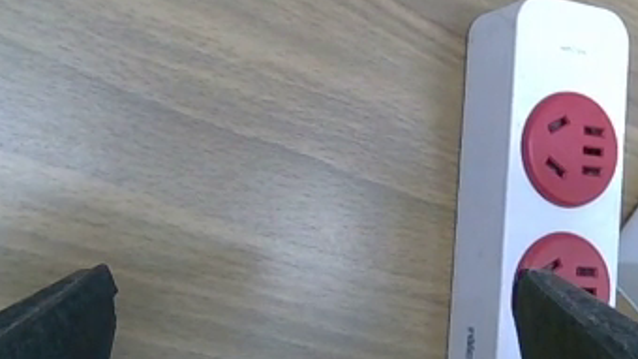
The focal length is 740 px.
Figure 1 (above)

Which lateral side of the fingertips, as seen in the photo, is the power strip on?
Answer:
right
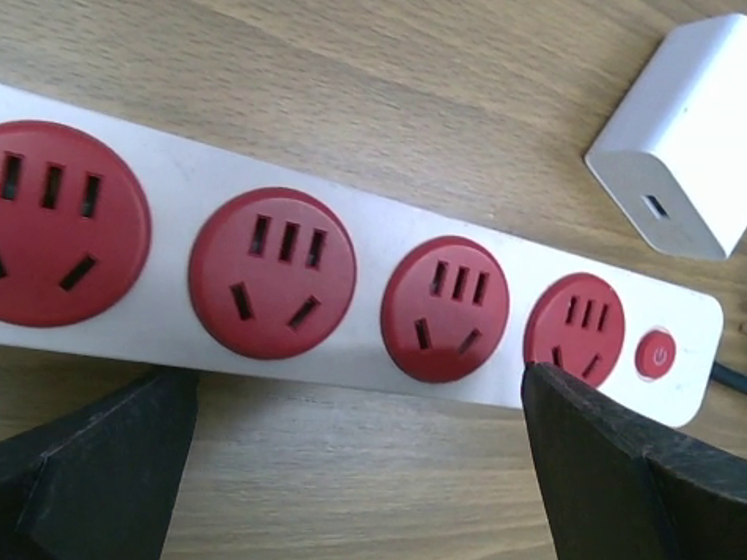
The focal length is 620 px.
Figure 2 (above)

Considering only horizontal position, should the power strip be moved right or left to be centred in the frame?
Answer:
left
